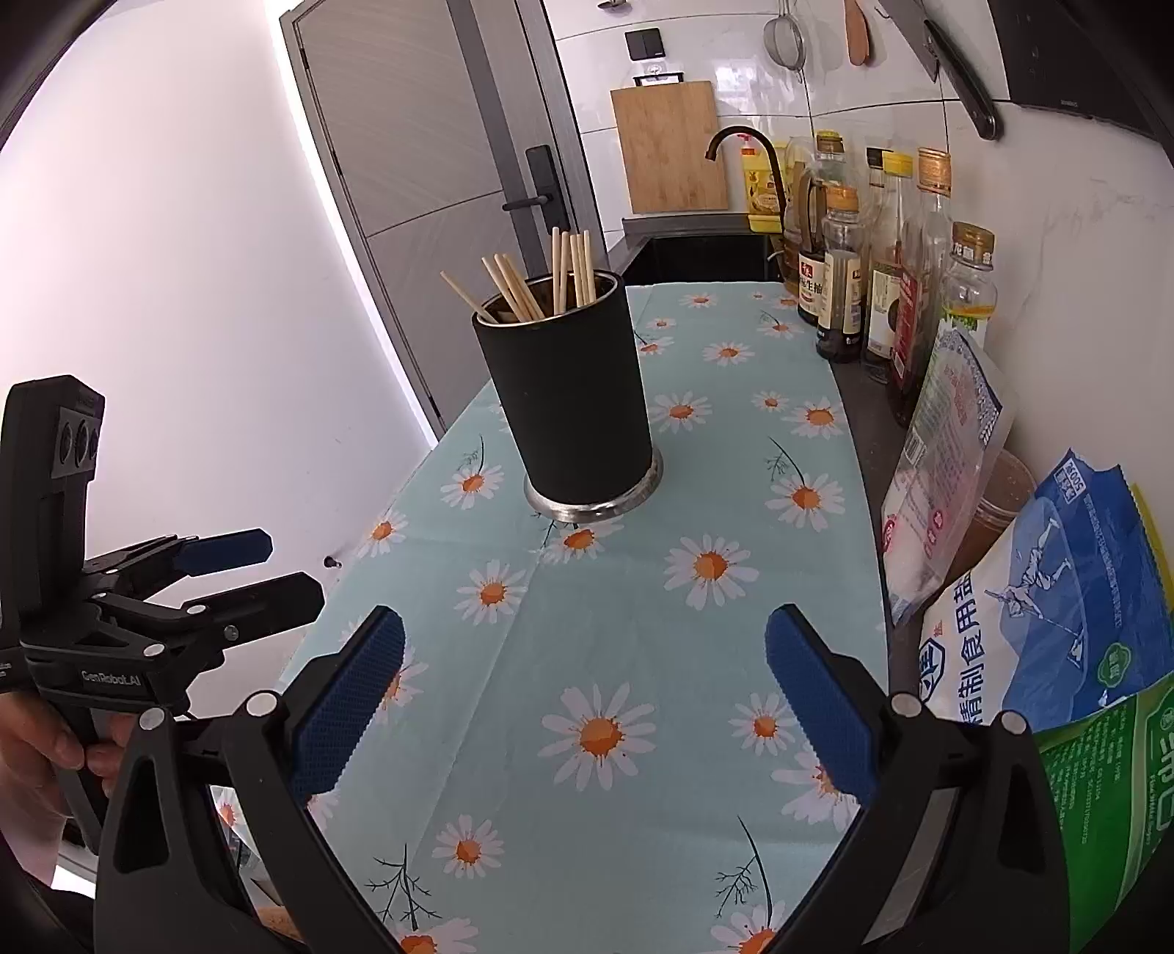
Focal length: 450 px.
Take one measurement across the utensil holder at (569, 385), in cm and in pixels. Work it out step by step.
Physical size ≈ 9.9 cm
Edges: (508, 423), (641, 382)
Apparent size = √((641 − 508)² + (423 − 382)²) = 139 px
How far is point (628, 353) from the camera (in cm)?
29.5
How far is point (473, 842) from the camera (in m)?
0.186
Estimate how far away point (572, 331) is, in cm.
25.9
